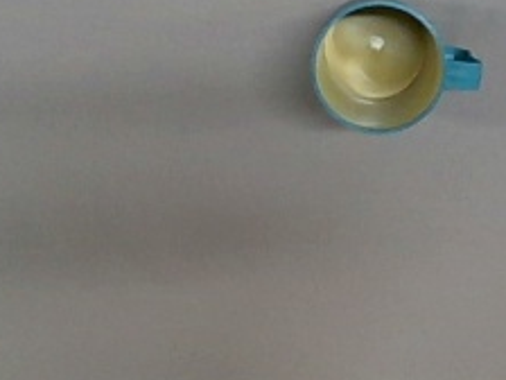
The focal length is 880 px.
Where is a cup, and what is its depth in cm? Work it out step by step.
Position in the image: (385, 66)
Opposite edges: (328, 23), (430, 109)
Span in pixels = sqrt((430 - 328)^2 + (109 - 23)^2) = 133 px
Real span: about 9.5 cm
Depth = focal length * real span / span in pixels = 880 * 9.5 / 133 = 62.9 cm
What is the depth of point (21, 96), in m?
0.637
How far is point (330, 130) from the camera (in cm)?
63.4
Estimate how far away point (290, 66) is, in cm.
62.5
